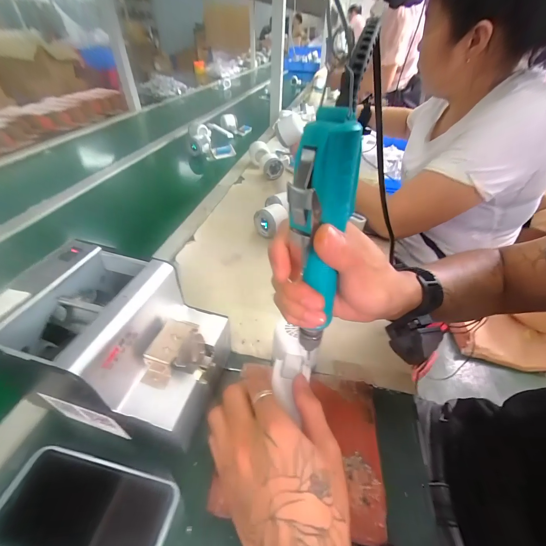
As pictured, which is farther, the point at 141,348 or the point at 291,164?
the point at 291,164

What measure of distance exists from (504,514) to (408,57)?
5.323 ft

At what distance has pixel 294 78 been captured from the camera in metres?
2.377

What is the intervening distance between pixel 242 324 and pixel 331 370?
0.460ft

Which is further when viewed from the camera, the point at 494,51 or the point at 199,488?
the point at 494,51

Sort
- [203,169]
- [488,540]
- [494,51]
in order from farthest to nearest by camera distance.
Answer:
[203,169]
[494,51]
[488,540]

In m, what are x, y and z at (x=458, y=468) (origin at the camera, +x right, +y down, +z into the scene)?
(0.256, 0.269, 0.366)

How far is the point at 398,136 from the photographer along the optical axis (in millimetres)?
913

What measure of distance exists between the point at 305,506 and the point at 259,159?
78.7 cm

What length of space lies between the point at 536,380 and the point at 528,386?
54 millimetres

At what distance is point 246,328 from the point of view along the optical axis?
0.391m

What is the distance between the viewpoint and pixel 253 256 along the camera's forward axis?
0.510m

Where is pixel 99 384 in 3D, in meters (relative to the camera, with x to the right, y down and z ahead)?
(-0.134, 0.086, 0.205)

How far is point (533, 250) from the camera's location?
11.56 inches

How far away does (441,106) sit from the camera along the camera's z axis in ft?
2.153

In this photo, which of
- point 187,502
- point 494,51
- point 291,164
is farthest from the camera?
point 291,164

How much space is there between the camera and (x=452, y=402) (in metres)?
0.454

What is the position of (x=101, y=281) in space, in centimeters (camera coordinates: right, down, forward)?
(-18.6, 0.9, 28.9)

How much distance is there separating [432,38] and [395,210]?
0.997 feet

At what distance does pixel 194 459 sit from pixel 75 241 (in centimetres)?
25.7

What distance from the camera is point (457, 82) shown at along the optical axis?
0.504 metres

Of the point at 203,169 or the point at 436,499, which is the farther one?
the point at 203,169

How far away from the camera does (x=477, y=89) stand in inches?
19.22
